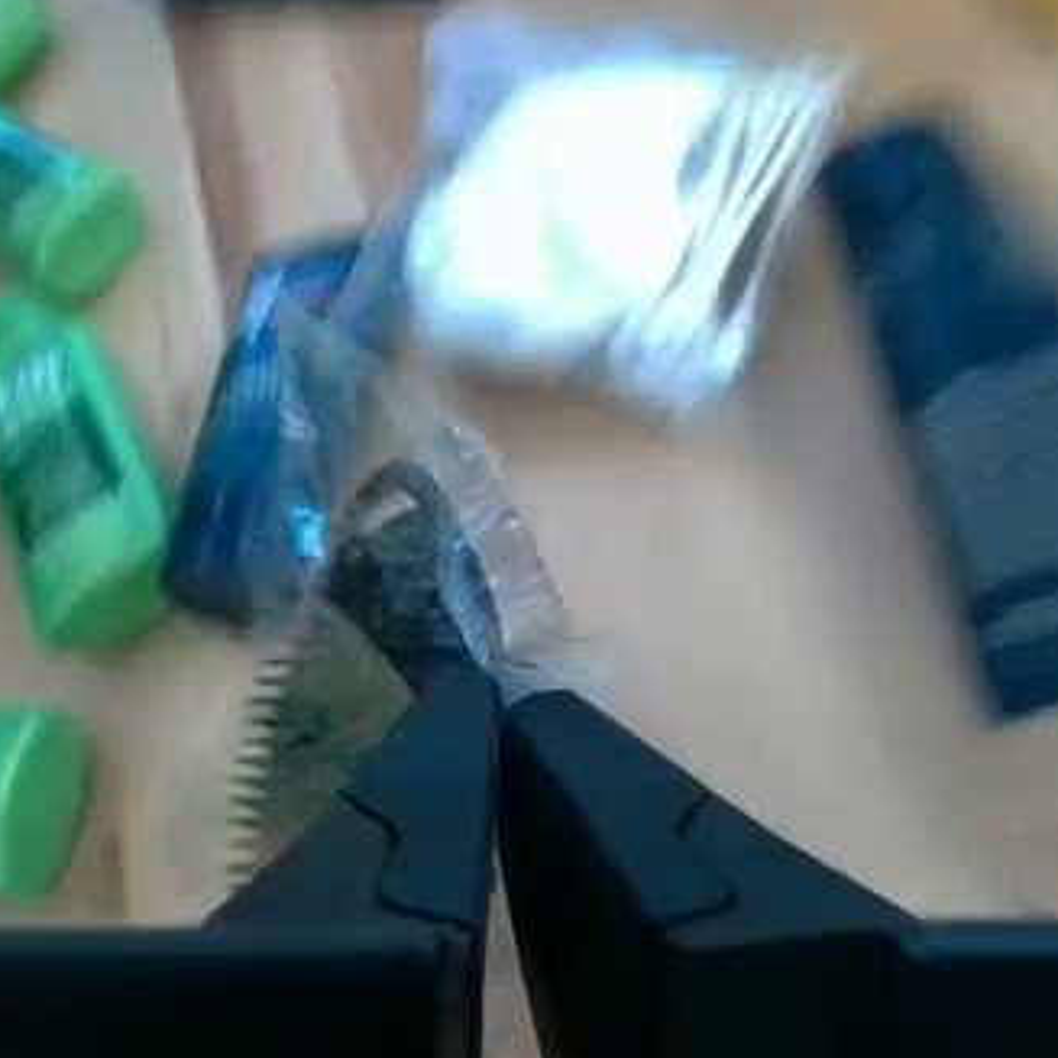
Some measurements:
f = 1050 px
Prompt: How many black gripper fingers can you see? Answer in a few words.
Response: Two gripper fingers

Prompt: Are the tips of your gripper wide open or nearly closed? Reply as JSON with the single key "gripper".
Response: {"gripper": "nearly closed"}

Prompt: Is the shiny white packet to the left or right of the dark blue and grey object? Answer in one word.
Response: Left

Prompt: How wide is the white packet @ 606,211, so I know how far to open the claw in mm? Just the number.
Response: 69

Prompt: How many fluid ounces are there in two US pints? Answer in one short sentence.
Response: There are 32 fluid ounces in two US pints.

